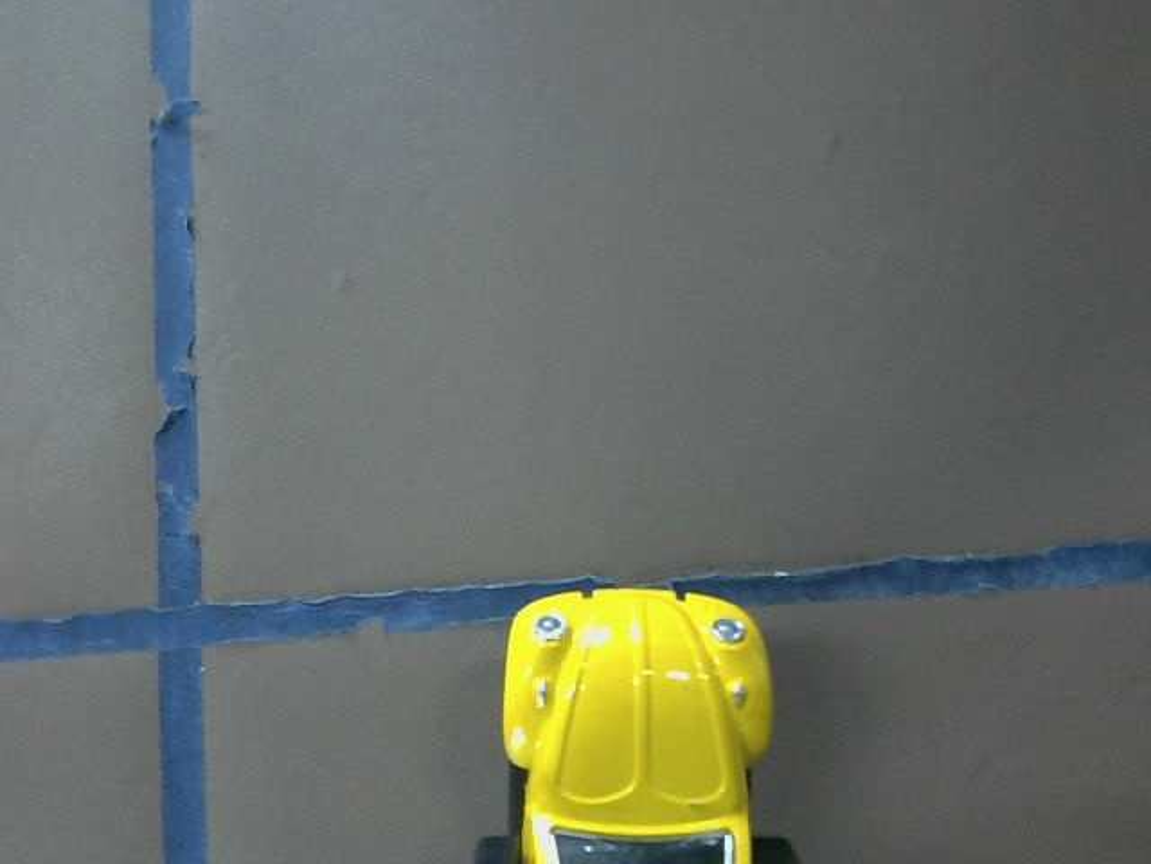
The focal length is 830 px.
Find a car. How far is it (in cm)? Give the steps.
Location: (637, 688)
Opposite edges: (504, 726), (770, 726)
Apparent size = 770 − 504 = 266 px
True size ≈ 4.9 cm
Distance = focal length × true size ÷ apparent size = 830 × 4.9 ÷ 266 = 15.3 cm
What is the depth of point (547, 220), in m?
0.210
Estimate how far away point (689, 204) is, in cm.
21.0
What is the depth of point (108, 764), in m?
0.193
